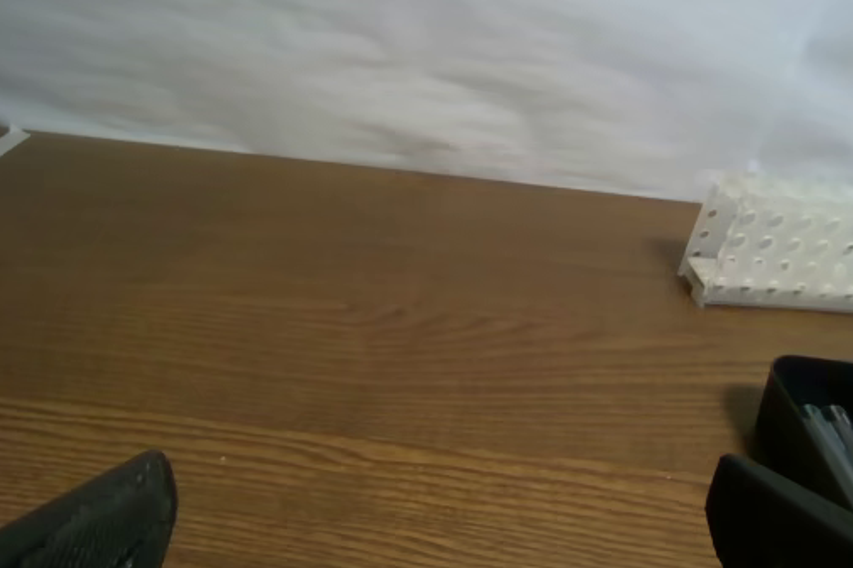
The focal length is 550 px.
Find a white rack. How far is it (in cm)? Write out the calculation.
Pixel: (804, 247)
Opposite edges: (817, 308), (825, 184)
Size in pixels = √((825 - 817)² + (308 - 184)²) = 124 px
Real size ≈ 10.0 cm
Distance from the camera = focal length × real size / size in pixels = 550 × 10.0 / 124 = 44.4 cm
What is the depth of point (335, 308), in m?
0.397
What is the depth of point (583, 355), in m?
0.376
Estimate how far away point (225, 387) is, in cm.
32.5
